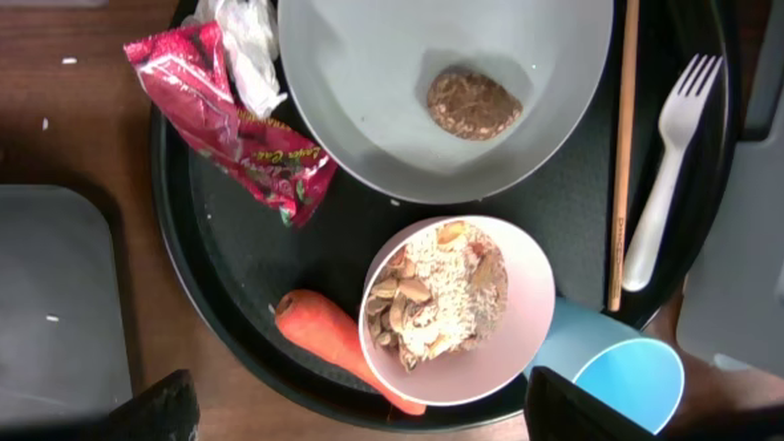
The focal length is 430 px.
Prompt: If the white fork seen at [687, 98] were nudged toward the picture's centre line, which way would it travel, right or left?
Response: Left.

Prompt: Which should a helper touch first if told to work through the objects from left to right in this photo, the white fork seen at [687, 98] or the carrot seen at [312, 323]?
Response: The carrot.

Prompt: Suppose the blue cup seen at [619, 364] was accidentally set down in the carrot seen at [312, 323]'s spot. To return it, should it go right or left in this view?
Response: Right.

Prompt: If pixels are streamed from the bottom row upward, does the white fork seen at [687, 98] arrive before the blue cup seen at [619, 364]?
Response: No.

